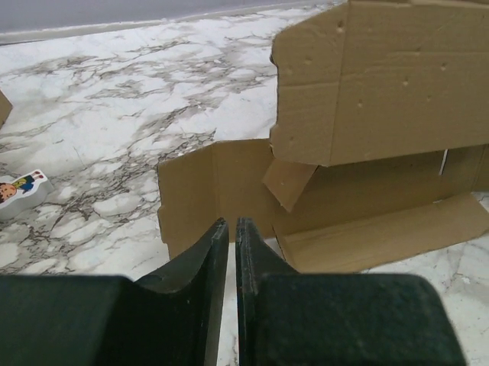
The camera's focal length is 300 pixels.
Centering the tool tip on the carton near (362, 184) calls for a sideways translation of 106 millimeters to the right.
Projected onto the approach axis, the distance from the fingertips to the carton near (362, 184) comes to 82 millimeters.
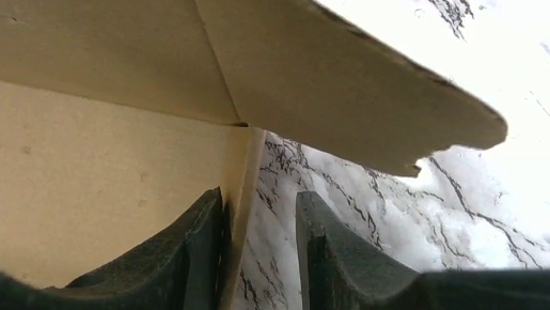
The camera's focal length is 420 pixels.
Centering the tool tip on the carton near (128, 104) calls for a sideways translation of 57 millimeters to the left.
Projected onto the approach axis, the distance from the fingertips to the carton near (128, 104) comes to 50 millimeters.
